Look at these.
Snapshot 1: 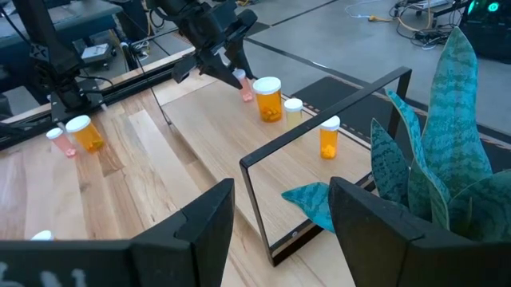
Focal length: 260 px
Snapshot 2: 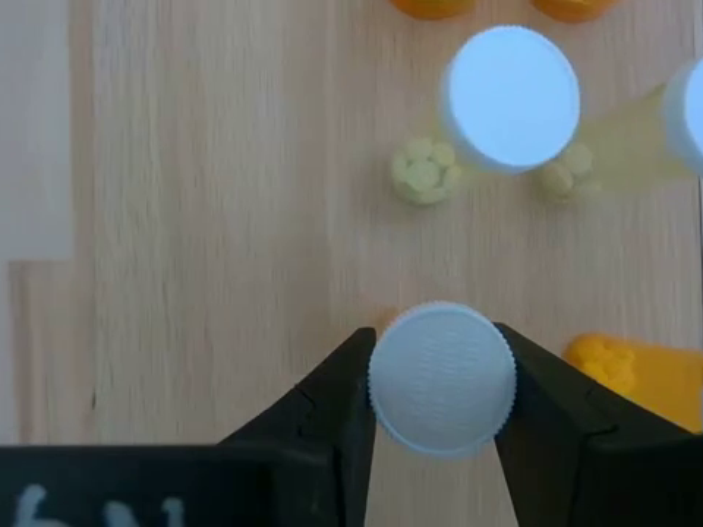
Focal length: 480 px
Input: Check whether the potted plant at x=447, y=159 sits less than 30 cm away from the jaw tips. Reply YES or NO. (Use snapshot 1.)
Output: YES
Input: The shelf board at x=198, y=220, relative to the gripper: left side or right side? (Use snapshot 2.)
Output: Left
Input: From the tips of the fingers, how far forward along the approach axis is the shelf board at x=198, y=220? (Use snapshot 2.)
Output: 3.4 cm
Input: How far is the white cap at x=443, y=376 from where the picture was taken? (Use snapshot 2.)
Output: 8.3 cm
